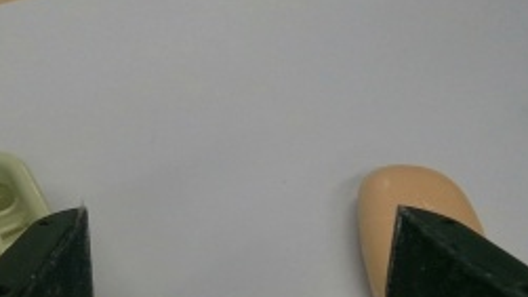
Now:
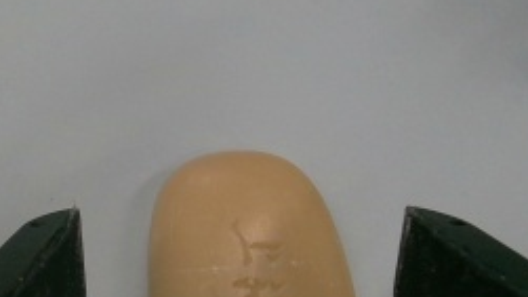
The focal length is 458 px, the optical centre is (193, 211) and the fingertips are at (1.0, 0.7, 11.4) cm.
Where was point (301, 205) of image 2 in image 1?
[451, 195]
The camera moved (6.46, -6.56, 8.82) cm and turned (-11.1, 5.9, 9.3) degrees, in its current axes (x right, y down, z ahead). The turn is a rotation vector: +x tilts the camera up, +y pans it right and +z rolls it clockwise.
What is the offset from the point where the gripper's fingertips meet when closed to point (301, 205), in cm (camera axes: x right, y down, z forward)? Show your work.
In image 1: (451, 195)
Lens distortion: small
Corrected for the turn = (451, 195) rotated by (11.1, -5.9, -9.3) degrees = (387, 70)
Shift in y = 70 - 205 = -135 px
Pixels from centre = 70 - 211 = -141 px
Depth = (focal length · move down - pixels from centre · move ahead) / shift = (458 · (-6.56) - (-141) · 8.82) / (-135) = (-3004.48 - (-1243.62)) / (-135) = -1760.86 / (-135) = 13.0 cm
Right of the camera = (x - centre x) · depth / focal length = (301 - 193) · 13.0 / 458 = 3.1 cm
Down from the camera = (y - centre y) · depth / focal length = (205 - 211) · 13.0 / 458 = -0.2 cm
Offset = (right, down, depth) - fingertips = (3.1, -0.2, 13.0) - (1.0, 0.7, 11.4) = (2.1, -0.9, 1.6) cm
Would the fingertips close on that exact spot? no
